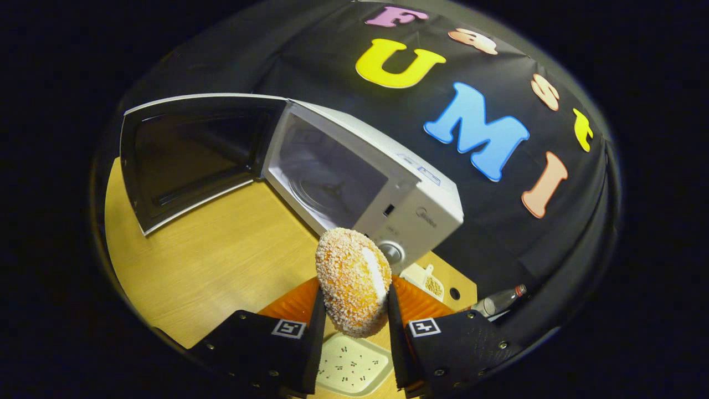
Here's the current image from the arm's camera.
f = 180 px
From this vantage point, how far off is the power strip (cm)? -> This image doesn't seem to have a power strip in it.
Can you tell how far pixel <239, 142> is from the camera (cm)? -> 27.4 cm
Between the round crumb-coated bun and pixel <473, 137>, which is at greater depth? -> pixel <473, 137>
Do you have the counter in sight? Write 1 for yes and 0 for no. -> 1
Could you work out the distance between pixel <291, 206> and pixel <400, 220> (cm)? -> 27.0 cm
